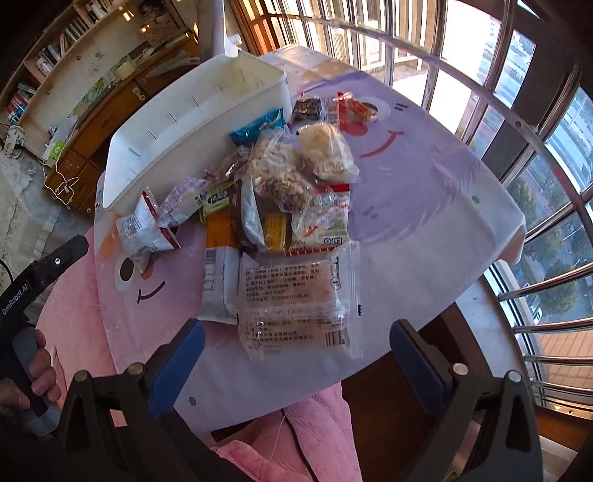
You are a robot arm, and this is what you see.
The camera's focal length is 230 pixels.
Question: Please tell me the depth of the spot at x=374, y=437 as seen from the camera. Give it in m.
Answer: 0.667 metres

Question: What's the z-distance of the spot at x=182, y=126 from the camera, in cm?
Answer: 36.3 centimetres

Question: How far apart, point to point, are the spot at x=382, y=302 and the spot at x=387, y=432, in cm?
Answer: 86.9 centimetres

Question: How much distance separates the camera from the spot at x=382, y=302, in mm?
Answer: 206 millimetres

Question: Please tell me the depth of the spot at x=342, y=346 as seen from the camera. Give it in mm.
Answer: 203 millimetres

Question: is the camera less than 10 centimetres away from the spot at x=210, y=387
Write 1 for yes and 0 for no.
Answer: 0

